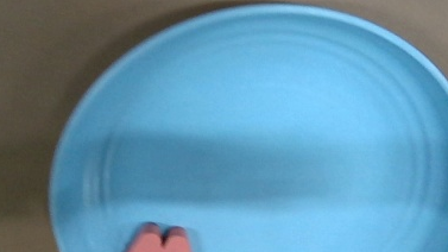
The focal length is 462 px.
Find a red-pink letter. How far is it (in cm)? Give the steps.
Pixel: (160, 249)
Edge pixels: (130, 244), (191, 250)
Span in pixels = √((191 − 130)² + (250 − 244)²) = 61 px
True span ≈ 3.1 cm
Depth = focal length × true span / span in pixels = 462 × 3.1 / 61 = 23.5 cm
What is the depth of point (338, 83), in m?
0.206
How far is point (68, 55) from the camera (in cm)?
19.8
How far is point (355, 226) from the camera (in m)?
0.242
